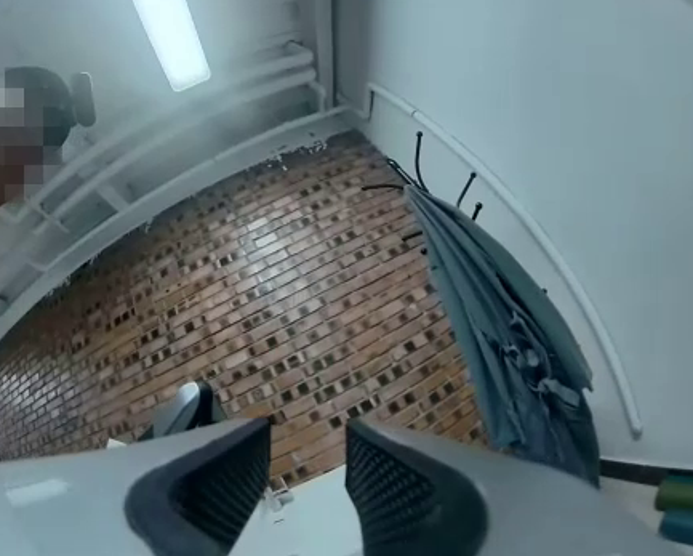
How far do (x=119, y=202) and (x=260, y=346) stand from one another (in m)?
1.47

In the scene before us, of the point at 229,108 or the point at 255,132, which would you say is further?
the point at 255,132

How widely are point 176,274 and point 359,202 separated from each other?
1.08 meters

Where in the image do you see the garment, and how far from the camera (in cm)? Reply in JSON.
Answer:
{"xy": [506, 340], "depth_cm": 51.9}

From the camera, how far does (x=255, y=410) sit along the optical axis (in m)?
0.88

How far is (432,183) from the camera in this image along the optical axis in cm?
130.0

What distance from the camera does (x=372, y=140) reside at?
5.174 ft

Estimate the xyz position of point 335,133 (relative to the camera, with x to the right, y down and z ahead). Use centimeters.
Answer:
(-5.5, -102.0, 160.3)

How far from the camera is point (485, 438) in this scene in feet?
2.93

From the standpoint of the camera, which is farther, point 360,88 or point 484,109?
point 360,88

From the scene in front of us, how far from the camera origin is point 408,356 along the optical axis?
1.02 meters

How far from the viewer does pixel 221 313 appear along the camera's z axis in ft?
3.42

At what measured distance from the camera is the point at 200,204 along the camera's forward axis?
1.30 m

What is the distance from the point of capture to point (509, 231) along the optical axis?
3.243 ft

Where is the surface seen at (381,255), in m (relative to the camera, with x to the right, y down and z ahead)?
(0.176, -0.112, 1.216)

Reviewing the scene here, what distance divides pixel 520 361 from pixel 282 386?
85.0cm

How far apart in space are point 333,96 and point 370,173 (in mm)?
756

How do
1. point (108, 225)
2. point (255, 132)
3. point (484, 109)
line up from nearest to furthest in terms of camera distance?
point (484, 109) < point (108, 225) < point (255, 132)
